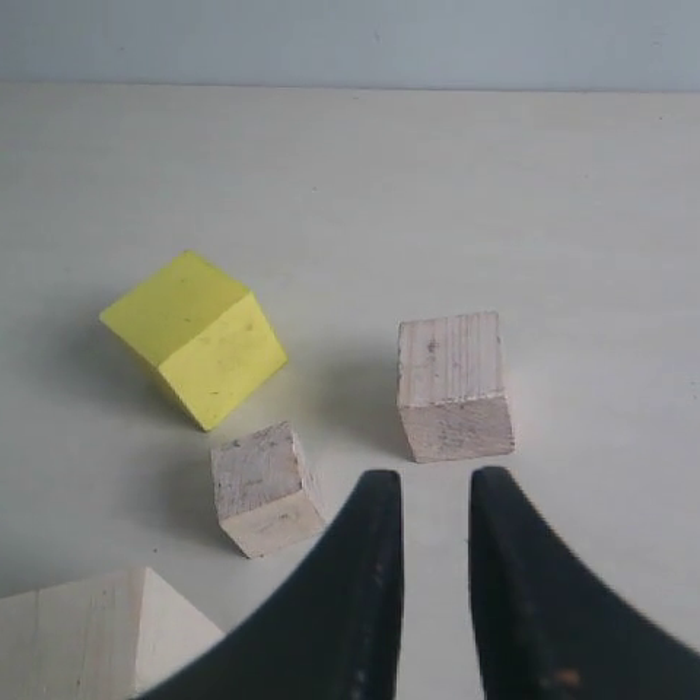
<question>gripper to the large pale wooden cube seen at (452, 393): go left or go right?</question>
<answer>Right.</answer>
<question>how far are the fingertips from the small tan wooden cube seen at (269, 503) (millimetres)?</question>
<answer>Roughly 212 millimetres.</answer>
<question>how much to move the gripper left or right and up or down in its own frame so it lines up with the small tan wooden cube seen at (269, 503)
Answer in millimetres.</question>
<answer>68 millimetres to the left, 111 millimetres down.</answer>
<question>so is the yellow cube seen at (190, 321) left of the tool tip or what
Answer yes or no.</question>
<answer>Yes.</answer>
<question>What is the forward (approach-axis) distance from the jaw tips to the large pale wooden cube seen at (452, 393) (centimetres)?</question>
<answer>Roughly 18.7 centimetres.</answer>
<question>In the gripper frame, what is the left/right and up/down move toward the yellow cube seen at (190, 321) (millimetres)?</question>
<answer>119 millimetres to the left, 54 millimetres down.</answer>
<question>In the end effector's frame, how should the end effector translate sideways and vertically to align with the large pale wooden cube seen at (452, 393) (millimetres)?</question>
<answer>12 millimetres to the right, 67 millimetres down.</answer>
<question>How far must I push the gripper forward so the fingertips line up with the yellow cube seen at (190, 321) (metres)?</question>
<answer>Roughly 0.246 metres.</answer>
